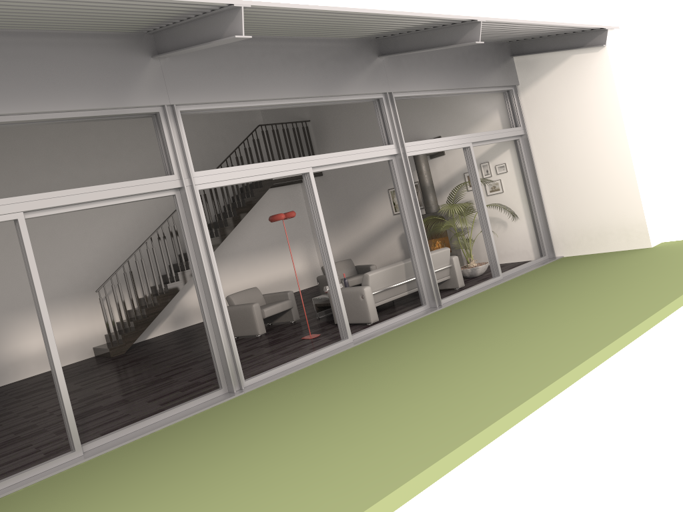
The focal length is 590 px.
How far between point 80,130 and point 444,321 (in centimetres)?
974

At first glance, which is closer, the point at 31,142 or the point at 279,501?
the point at 279,501

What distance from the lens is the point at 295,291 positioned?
14.9 metres

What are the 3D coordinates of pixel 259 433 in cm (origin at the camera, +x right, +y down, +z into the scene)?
(-66, 160, 474)

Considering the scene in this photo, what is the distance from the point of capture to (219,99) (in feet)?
21.2

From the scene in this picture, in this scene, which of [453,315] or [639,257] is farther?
[639,257]

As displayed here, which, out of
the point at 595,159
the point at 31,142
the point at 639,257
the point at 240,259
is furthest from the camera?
the point at 240,259

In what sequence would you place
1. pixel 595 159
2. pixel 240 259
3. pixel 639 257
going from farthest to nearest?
pixel 240 259 > pixel 595 159 > pixel 639 257

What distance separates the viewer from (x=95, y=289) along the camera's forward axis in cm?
1191

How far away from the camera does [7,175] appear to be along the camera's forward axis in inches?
476

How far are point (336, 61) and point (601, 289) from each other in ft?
14.1

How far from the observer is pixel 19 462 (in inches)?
217

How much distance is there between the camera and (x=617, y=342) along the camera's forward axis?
4961mm

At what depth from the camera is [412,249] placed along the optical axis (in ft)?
27.1

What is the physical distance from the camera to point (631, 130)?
9.15 metres

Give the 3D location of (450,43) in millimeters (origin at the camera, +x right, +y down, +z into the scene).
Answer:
(1339, -2335, 7255)

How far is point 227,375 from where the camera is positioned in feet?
20.2

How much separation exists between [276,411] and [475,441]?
6.82 ft

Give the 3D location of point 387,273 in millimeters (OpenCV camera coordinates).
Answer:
(652, 579, 8432)

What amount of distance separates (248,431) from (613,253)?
22.8 ft

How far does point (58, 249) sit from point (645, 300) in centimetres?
1027

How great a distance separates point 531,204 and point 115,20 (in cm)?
749
